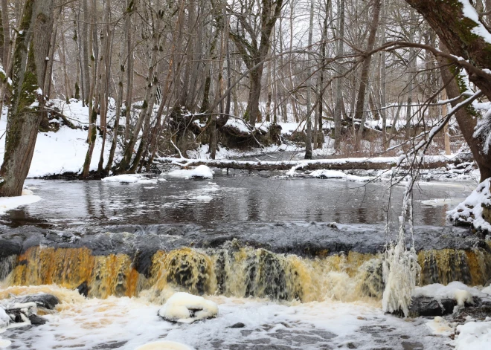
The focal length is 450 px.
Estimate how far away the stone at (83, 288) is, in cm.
623.4
